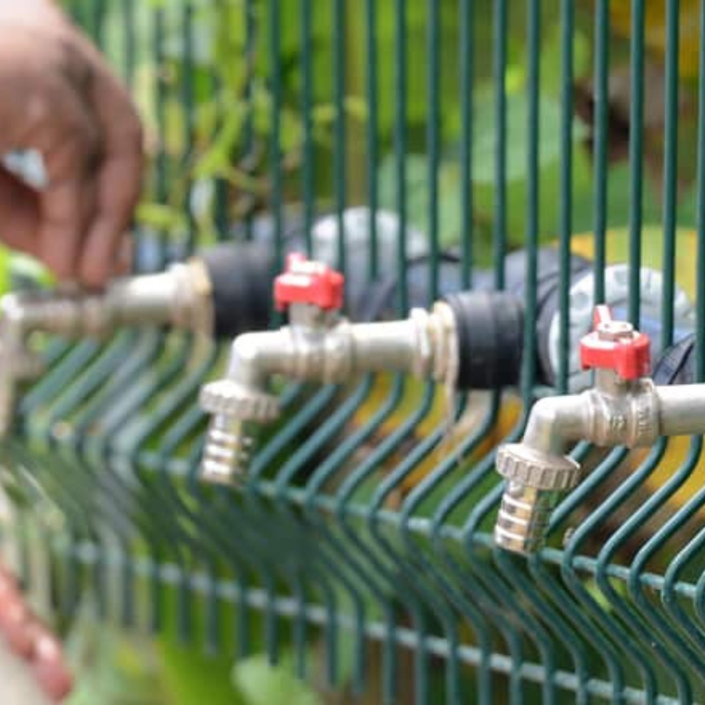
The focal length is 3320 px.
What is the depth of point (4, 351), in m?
1.405
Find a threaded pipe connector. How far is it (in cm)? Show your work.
Pixel: (530, 494)
Endpoints: (514, 551), (542, 451)
Span in pixels = √((542 − 514)² + (551 − 451)²) = 104 px
Real span ≈ 3.6 cm
Distance from the camera = focal length × real span ÷ span in pixels = 3320 × 3.6 ÷ 104 = 114.9 cm
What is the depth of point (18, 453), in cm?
153.0
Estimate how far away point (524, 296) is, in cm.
126.4
